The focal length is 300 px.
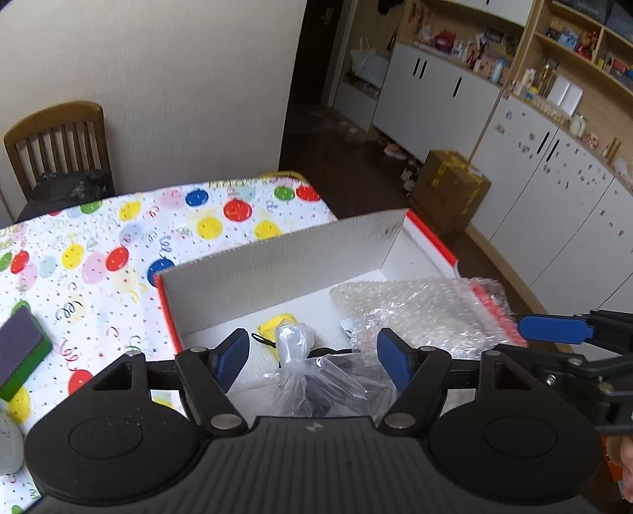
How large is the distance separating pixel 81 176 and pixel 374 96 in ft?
7.647

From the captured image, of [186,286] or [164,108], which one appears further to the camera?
[164,108]

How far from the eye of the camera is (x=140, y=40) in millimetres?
638

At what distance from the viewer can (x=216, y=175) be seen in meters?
1.228

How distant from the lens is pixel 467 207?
5.325 feet

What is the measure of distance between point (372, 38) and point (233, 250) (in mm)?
2976

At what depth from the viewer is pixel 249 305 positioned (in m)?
0.316

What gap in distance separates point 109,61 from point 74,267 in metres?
0.831

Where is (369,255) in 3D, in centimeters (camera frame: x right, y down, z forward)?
(7.0, -1.0, 37.1)

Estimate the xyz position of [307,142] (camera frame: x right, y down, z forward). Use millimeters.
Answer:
(-49, -989, 2277)

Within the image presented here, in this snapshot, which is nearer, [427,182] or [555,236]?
[555,236]

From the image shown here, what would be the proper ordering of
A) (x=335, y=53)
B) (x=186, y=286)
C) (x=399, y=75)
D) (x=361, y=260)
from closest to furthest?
(x=186, y=286) < (x=361, y=260) < (x=399, y=75) < (x=335, y=53)

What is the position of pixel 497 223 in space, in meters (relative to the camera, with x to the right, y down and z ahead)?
(1.147, -0.253, 1.593)

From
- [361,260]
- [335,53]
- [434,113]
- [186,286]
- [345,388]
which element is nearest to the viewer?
[345,388]

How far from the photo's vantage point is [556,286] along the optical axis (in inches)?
51.08

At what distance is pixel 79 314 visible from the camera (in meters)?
0.273

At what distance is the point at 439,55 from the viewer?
1.583 m

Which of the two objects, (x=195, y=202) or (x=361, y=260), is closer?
(x=361, y=260)

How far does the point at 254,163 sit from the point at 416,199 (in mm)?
1097

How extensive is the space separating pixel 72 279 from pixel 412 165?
2445 mm

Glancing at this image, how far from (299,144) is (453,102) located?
121.9 cm

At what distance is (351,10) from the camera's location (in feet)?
6.568

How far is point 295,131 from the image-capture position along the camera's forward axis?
235.4 centimetres
